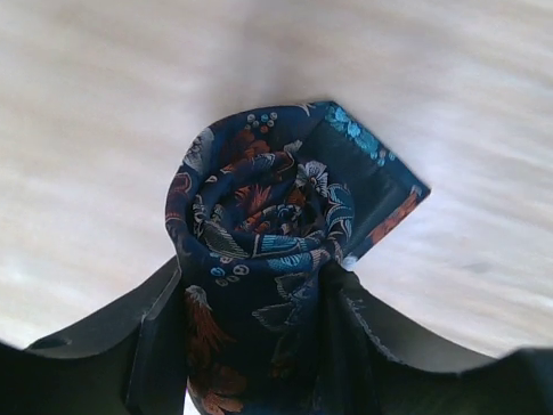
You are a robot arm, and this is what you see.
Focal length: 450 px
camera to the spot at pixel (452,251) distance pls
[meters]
0.195 m
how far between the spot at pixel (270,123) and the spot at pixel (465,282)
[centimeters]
11.2 cm
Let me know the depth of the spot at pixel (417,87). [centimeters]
17.6 cm
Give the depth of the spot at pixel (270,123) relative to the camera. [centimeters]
16.4 cm
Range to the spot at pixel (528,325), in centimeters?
20.3 cm
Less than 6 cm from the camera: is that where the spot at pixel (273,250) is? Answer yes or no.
No
